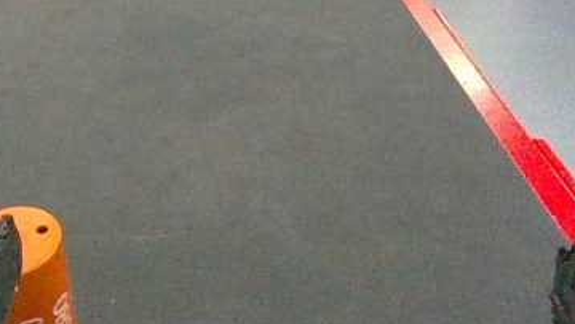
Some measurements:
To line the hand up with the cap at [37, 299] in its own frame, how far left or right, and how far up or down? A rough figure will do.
It's 3 inches to the left and 6 inches down in the gripper's frame.
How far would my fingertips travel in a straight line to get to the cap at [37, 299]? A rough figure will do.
Estimated at 8 inches.
